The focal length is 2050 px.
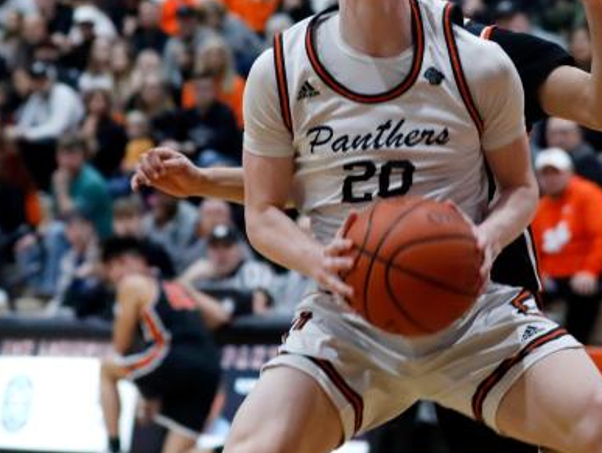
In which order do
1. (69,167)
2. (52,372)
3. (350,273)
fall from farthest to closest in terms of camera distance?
(69,167)
(52,372)
(350,273)

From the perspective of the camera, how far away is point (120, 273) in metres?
12.8

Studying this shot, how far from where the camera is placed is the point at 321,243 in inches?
158

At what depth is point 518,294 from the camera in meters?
3.93

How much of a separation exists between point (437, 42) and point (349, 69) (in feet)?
0.60

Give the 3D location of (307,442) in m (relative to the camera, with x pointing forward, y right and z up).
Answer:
(3.71, 0.01, -0.39)

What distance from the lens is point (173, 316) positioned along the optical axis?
12.3 metres

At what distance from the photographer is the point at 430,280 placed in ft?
11.7

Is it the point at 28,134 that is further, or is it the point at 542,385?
the point at 28,134

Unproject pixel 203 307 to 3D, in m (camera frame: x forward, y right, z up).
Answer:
(13.14, -0.63, -0.52)

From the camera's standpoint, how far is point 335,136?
12.8 ft

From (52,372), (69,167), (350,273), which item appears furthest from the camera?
(69,167)

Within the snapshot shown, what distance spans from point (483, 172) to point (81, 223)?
483 inches

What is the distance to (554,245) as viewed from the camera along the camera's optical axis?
12889 mm

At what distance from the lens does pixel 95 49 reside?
2018 centimetres

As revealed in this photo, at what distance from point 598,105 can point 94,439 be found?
9.96 m

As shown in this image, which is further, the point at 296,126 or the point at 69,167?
the point at 69,167

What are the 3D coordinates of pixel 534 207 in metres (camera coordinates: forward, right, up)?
(3.94, 0.45, 0.04)

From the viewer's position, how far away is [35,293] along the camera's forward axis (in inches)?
670

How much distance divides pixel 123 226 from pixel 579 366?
10.6 metres

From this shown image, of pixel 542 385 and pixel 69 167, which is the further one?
pixel 69 167

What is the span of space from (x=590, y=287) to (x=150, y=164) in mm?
8944

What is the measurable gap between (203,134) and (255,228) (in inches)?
524
